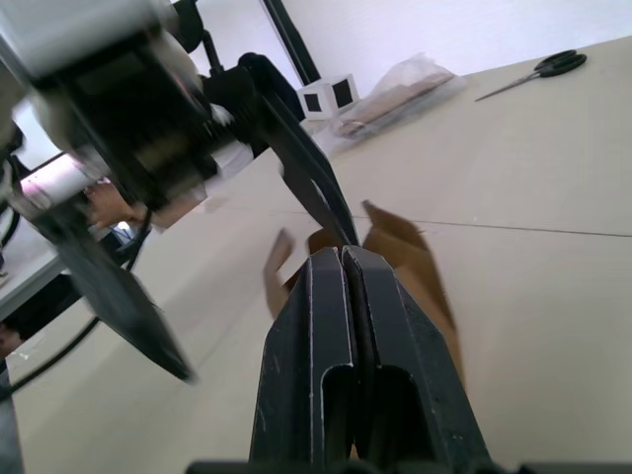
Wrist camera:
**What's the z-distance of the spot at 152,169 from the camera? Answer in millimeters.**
143 mm.

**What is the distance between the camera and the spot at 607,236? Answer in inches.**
9.9 in.

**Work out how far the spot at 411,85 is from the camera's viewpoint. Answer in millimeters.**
607 mm.

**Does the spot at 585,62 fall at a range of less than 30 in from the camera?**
Yes.

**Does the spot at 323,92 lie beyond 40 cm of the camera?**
Yes.

